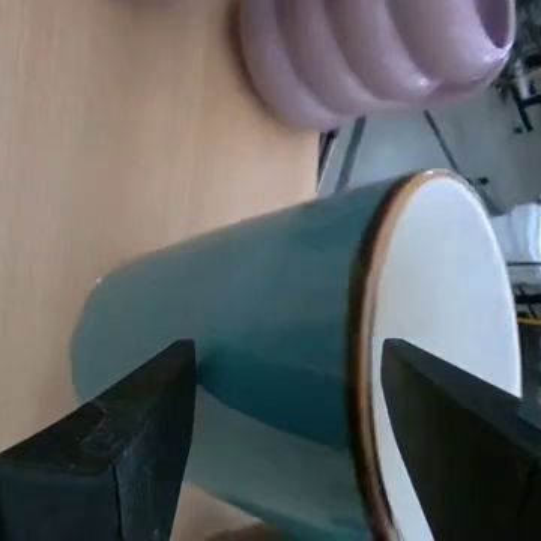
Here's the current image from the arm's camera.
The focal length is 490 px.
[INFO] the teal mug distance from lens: 9.7 centimetres
